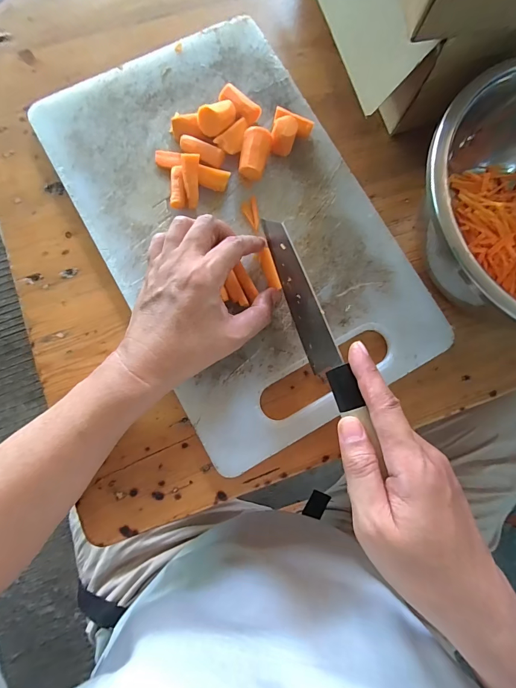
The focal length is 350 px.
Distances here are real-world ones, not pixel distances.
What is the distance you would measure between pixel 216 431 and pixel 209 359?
6.8 cm

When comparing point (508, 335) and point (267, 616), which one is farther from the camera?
point (508, 335)

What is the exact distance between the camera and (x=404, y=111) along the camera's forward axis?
339mm

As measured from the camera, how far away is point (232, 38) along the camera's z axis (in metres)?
0.361

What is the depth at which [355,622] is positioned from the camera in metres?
0.278

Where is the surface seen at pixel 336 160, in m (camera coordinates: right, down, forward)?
(0.077, -0.182, 0.345)

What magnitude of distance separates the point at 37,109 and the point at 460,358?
473 mm

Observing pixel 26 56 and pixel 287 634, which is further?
pixel 26 56

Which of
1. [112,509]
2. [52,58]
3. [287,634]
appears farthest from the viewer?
[52,58]

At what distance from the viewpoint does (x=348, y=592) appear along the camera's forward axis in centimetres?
30.5

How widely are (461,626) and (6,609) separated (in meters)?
1.050

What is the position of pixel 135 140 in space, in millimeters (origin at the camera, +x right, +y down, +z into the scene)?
(-119, -198, 338)

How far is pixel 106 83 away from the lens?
1.134 feet

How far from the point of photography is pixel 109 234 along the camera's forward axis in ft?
1.048

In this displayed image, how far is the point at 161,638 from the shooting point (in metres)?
0.253

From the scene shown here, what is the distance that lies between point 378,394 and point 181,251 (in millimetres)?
178

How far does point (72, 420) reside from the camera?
0.247 meters

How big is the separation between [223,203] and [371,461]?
0.854 feet

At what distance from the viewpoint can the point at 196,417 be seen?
0.301 m

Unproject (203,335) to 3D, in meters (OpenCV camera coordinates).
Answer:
(-0.041, -0.007, 0.262)

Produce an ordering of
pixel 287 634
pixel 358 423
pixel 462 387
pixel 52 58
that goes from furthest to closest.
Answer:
pixel 52 58 > pixel 462 387 > pixel 287 634 > pixel 358 423

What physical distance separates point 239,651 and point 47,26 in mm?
597

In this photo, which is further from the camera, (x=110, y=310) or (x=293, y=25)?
(x=293, y=25)
